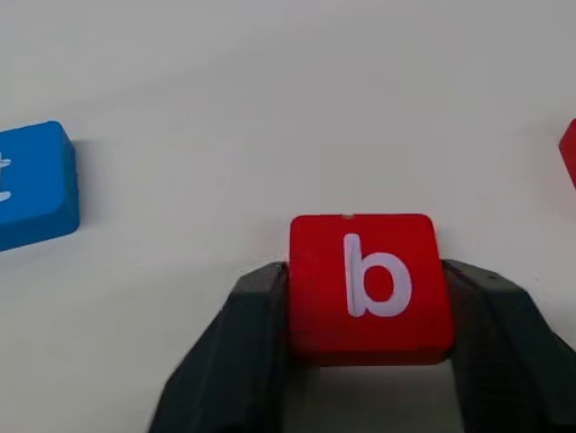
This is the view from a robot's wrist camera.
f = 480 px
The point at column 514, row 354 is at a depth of 0.06 metres.
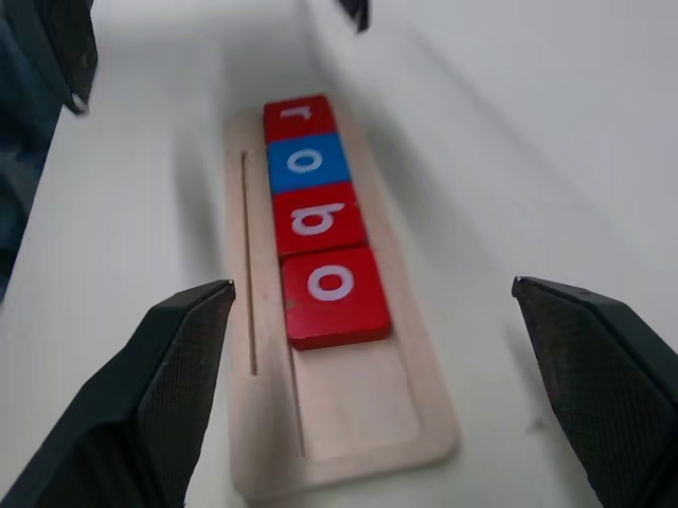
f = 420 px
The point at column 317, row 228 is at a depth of 0.14 metres.
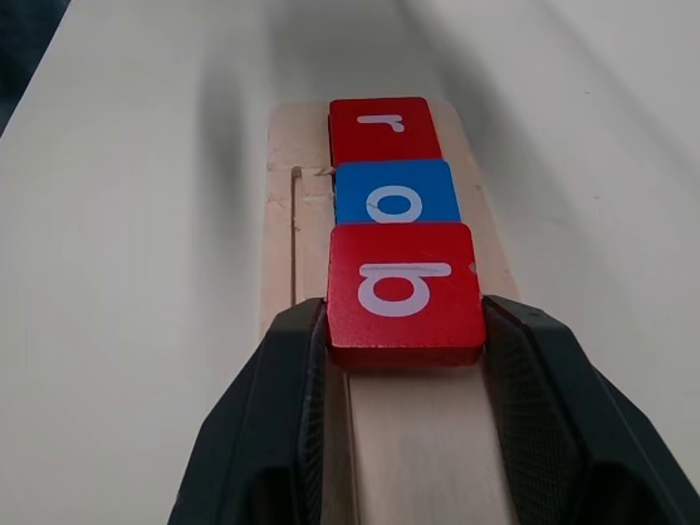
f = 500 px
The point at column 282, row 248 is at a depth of 0.12 metres.
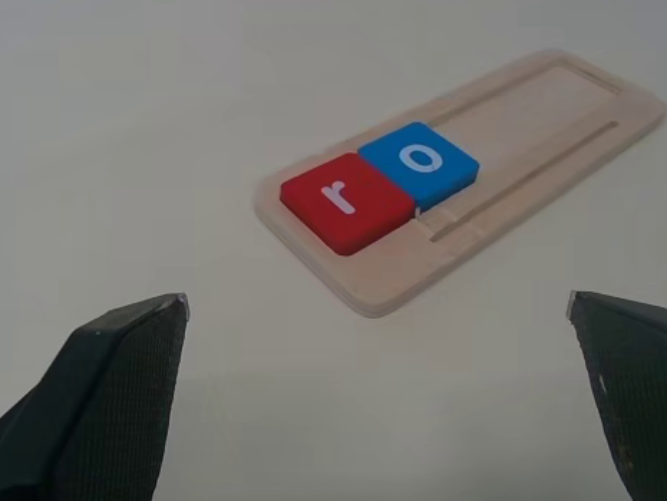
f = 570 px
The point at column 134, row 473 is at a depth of 0.08 metres.
